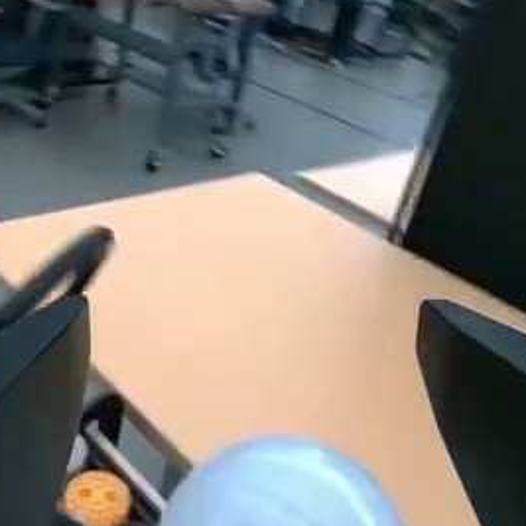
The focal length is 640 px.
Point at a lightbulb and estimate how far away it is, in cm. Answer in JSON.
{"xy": [278, 501], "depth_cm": 13.5}
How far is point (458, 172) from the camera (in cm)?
124.9
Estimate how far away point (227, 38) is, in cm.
413.9
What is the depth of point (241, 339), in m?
0.88
